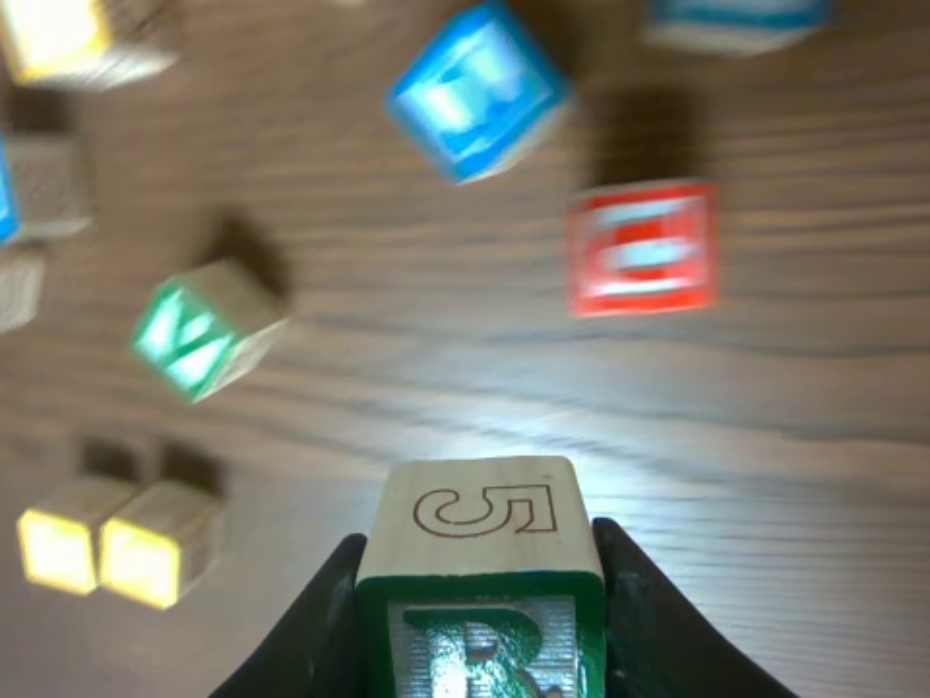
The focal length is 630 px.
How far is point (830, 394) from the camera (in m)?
0.182
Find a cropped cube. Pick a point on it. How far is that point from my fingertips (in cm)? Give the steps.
Where the fingertips would meet: at (463, 577), depth ≈ 9.5 cm
Cropped cube: at (163, 534), depth ≈ 22.5 cm
Ahead = object depth − fingertip depth = 22.5 − 9.5 = 13.0 cm
Right of the fingertips ≈ -10.8 cm
Down from the fingertips ≈ 3.3 cm
Straight-line distance = √(ahead² + right² + down²) = √(13.0² + (-10.8)² + 3.3²) = 17.2 cm
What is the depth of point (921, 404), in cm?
17.7
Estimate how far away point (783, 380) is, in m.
0.184
